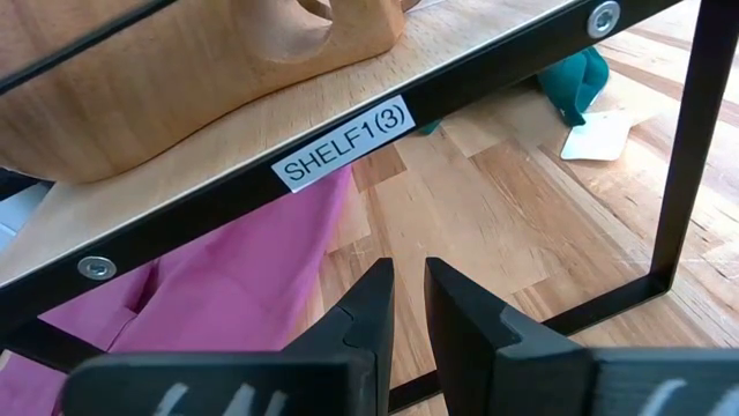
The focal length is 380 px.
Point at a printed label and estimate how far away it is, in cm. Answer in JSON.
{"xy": [345, 141], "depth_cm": 8.3}
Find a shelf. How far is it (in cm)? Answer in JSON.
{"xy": [191, 172], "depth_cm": 8.6}
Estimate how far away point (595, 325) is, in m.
0.170
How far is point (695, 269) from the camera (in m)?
0.170
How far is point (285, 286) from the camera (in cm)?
24.7
